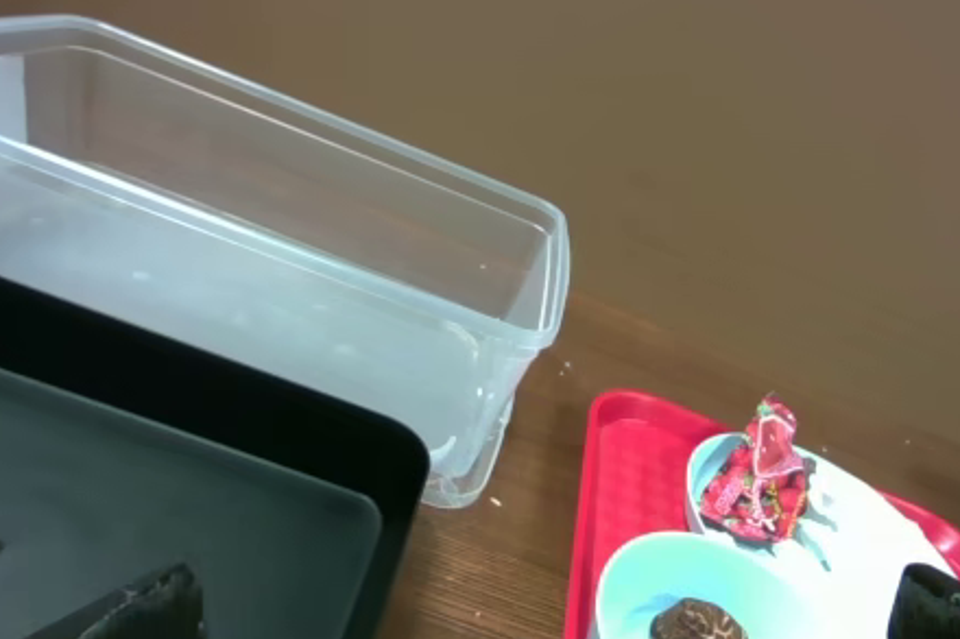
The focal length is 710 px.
Question: How far is it, along the gripper's heading, from the fingertips to the black tray at (64, 437) in inches? Leave out the unit.
Answer: 7

Question: Robot, is the red tray at (646, 432) under 9 inches from your finger tips?
Answer: No

Question: Does the end effector need a leftward or rightward shift to align with the black tray at (64, 437)?
Answer: left

